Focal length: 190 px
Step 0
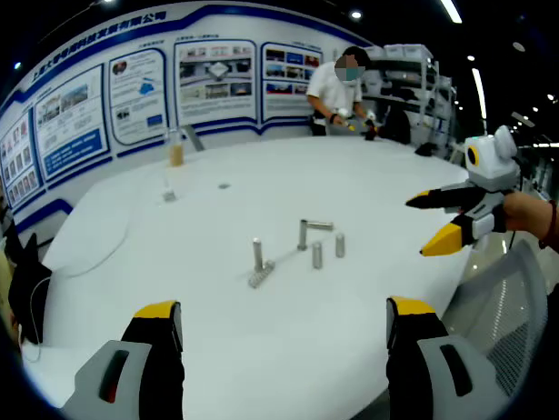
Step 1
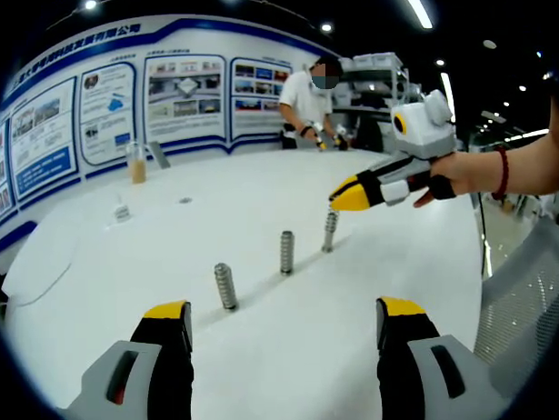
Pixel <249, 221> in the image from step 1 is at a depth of 35.7 cm.
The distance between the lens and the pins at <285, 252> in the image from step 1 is 21.6 cm.
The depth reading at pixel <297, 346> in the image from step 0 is 18.4 cm.
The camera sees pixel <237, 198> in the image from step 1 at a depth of 46.3 cm.
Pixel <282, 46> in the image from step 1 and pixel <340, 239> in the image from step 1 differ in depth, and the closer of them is pixel <340, 239> in the image from step 1.
